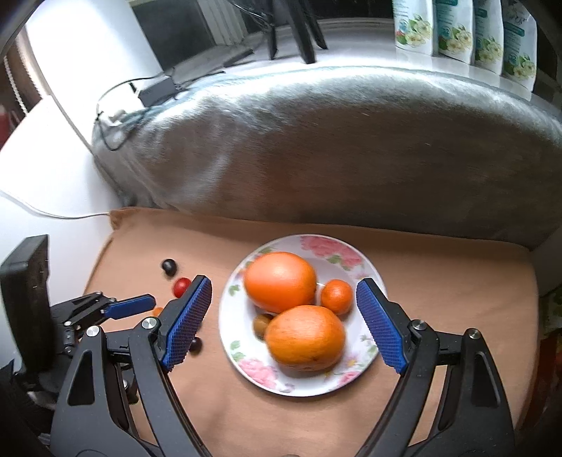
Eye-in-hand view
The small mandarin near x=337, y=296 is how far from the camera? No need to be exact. It's about 20 cm away.
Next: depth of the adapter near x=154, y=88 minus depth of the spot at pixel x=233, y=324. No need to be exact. 4 cm, approximately.
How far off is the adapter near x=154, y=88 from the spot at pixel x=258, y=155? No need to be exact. My estimate is 26 cm.
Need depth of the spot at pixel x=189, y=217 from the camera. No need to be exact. It's 37 cm away.
